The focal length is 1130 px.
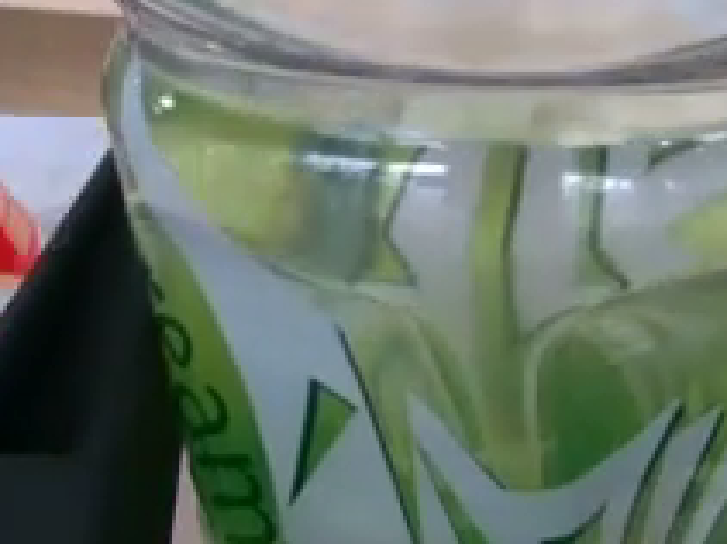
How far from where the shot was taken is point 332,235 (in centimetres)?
8.1

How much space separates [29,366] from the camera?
0.304 feet

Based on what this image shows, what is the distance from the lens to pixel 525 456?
0.09m

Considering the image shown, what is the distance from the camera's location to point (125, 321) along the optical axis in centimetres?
9.7

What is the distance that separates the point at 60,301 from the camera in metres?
0.10

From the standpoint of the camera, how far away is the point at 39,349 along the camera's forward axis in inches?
3.71

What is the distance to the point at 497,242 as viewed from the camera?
7.9 cm

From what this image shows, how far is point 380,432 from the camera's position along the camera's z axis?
8.8cm

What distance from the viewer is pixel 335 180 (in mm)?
80
